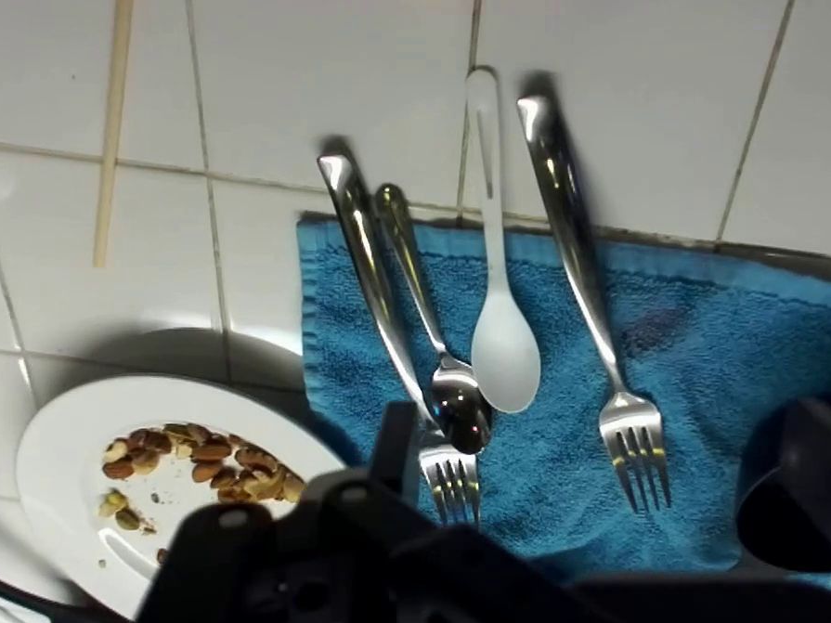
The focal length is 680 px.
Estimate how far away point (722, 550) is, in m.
0.36
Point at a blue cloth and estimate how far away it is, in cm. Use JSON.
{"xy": [745, 335], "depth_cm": 30.3}
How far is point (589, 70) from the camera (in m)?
0.26
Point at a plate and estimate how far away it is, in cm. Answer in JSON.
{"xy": [105, 555], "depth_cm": 40.9}
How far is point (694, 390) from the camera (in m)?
0.32
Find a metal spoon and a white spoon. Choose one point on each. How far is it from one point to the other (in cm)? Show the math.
Metal spoon: at (460, 405), depth ≈ 32.3 cm
White spoon: at (505, 354), depth ≈ 31.3 cm
Offset in the image plane ≈ 3.2 cm
Depth offset = 32.3 − 31.3 = 1.0 cm
Distance = √(offset in the image plane² + depth offset²) = √(3.2² + 1.0²) = 3.4 cm
